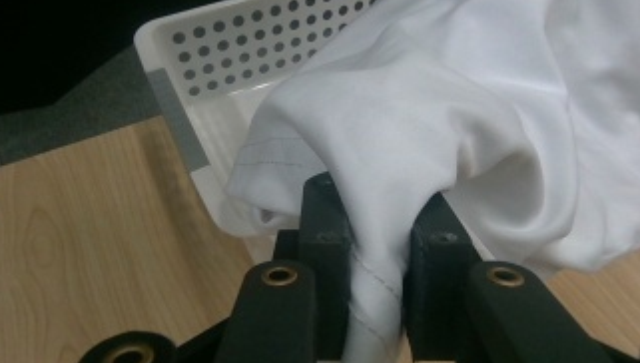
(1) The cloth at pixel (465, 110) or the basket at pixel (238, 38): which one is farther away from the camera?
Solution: the basket
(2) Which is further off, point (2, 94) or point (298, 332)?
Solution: point (2, 94)
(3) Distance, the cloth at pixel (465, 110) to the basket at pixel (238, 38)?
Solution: 23.7 cm
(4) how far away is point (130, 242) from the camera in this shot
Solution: 26.9 cm
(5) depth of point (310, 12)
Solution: 32.1 cm
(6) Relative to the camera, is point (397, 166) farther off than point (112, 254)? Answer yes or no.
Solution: no
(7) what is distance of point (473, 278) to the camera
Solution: 7.3 cm
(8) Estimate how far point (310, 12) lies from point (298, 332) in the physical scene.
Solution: 29.9 cm
